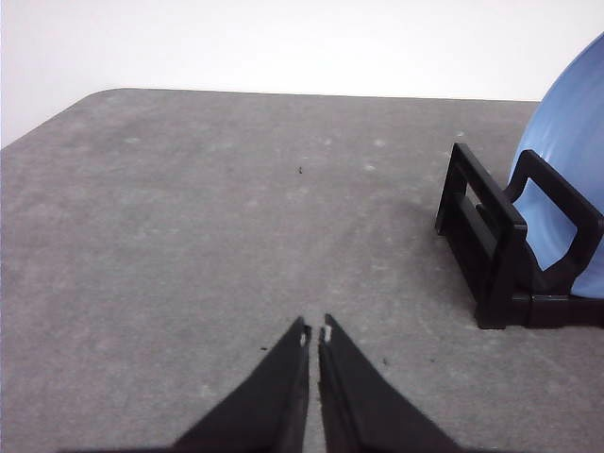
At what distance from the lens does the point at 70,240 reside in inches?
13.85

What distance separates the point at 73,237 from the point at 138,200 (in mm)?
70

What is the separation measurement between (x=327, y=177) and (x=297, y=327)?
0.35 metres

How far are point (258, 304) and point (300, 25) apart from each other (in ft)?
1.67

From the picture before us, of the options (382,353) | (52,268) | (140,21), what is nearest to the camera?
(382,353)

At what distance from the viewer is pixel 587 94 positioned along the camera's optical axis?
33.9cm

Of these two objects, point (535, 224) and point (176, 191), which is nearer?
point (535, 224)

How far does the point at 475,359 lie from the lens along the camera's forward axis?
25.8cm

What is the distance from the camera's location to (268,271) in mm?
322

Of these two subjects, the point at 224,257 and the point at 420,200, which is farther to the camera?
the point at 420,200

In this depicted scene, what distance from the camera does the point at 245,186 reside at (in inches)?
17.15

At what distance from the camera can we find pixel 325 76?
690 mm

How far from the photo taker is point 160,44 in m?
0.67

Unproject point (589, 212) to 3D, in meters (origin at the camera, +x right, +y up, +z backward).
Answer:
(0.161, 0.008, -0.252)

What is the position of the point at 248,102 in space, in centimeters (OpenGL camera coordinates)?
(-10.1, 19.1, -66.6)

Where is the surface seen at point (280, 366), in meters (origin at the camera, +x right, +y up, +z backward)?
(-0.007, -0.031, -0.094)

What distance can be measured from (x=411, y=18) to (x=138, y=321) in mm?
579

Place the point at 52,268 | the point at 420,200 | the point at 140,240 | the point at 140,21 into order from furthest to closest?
1. the point at 140,21
2. the point at 420,200
3. the point at 140,240
4. the point at 52,268

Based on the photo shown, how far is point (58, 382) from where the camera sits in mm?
238

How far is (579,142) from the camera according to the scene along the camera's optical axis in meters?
0.34

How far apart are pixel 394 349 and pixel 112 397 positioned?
0.16 meters

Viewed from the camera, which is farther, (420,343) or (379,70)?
(379,70)

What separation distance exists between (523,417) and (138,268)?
26.9 cm
